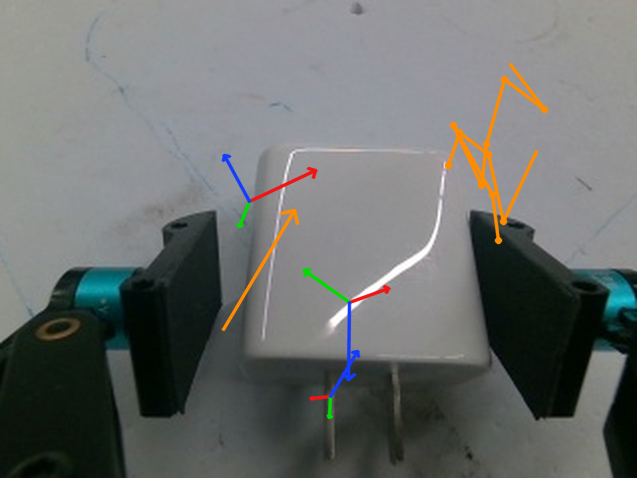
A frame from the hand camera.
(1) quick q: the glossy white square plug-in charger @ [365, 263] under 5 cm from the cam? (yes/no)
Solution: No
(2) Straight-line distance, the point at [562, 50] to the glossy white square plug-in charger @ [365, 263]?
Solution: 13.6 cm
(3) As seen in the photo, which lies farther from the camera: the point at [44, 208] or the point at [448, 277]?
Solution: The point at [44, 208]
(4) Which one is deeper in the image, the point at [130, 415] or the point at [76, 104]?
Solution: The point at [76, 104]
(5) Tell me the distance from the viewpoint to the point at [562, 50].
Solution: 15.9 cm
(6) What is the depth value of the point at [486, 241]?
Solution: 8.3 cm
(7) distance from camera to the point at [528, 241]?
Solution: 7.9 cm
